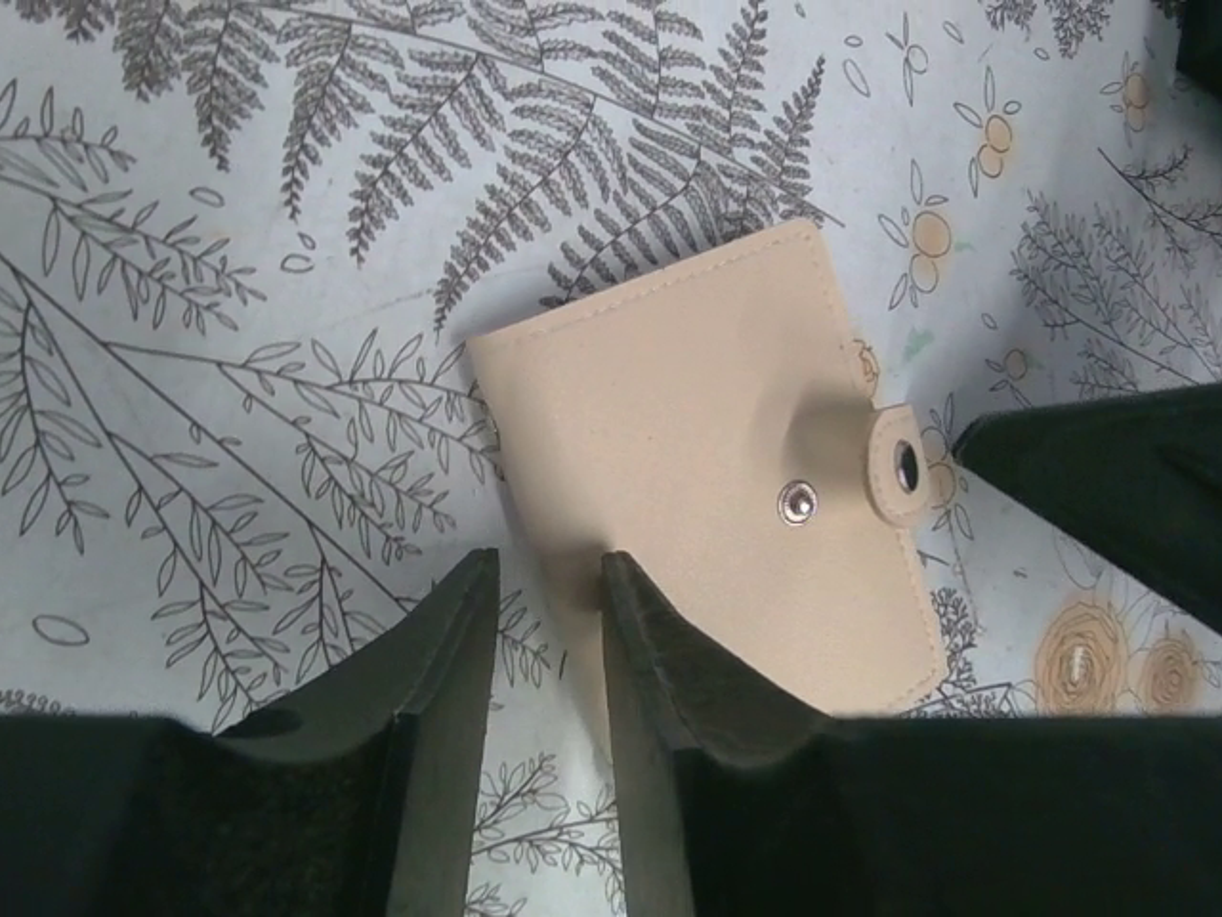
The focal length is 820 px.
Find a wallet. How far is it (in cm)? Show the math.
Position in the image: (707, 453)
Edge pixels: (541, 564), (919, 441)
Span in pixels = sqrt((919 - 541)^2 + (564 - 441)^2) = 398 px
True span: about 7.3 cm
Distance from the camera = focal length * true span / span in pixels = 820 * 7.3 / 398 = 15.0 cm
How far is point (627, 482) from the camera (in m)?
0.149
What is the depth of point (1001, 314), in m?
0.209
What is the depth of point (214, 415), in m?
0.133
